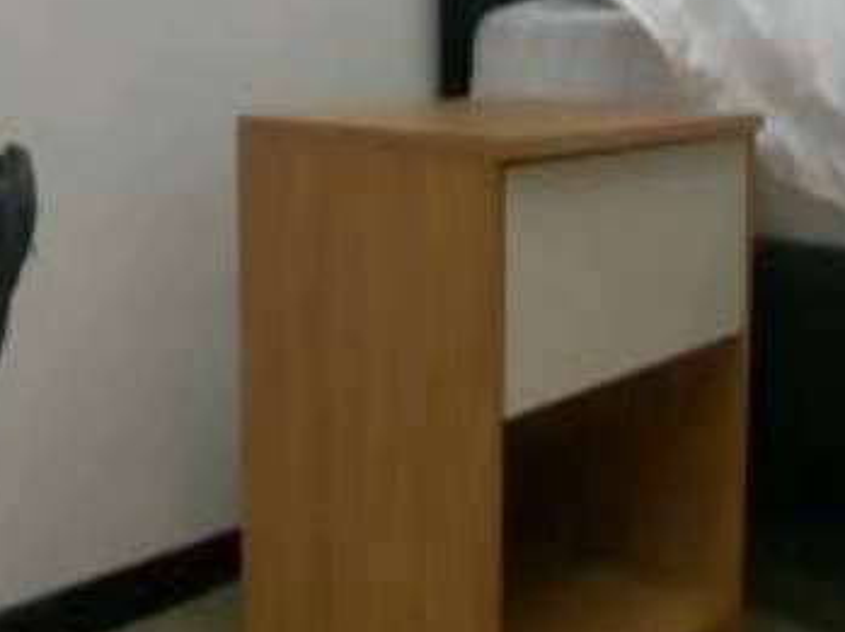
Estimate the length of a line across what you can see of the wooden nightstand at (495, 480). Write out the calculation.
Real size: about 47.9 cm
Edges: (245, 480), (744, 480)
Size in pixels = 744 - 245 = 499 px
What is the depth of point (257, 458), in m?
1.078
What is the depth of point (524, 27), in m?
1.412
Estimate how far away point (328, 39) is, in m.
1.415
